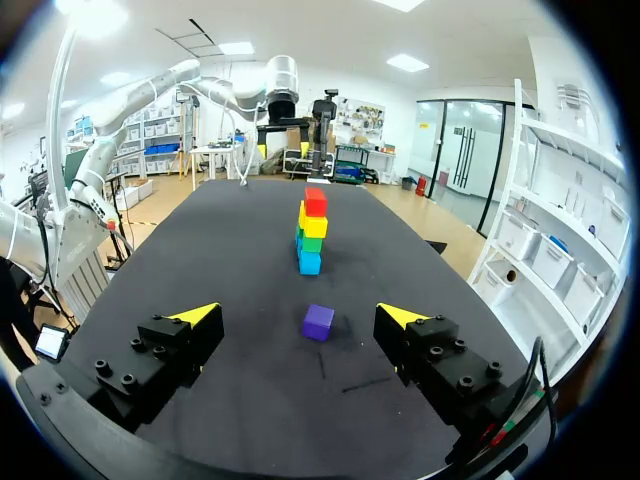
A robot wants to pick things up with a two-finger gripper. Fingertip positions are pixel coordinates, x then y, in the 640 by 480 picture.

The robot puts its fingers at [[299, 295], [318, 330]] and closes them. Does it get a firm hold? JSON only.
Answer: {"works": false, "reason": "finger_hits_object"}

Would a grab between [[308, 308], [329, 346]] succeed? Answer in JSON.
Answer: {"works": true}

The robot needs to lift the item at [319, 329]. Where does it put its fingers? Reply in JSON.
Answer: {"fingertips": [[296, 320], [338, 332]]}

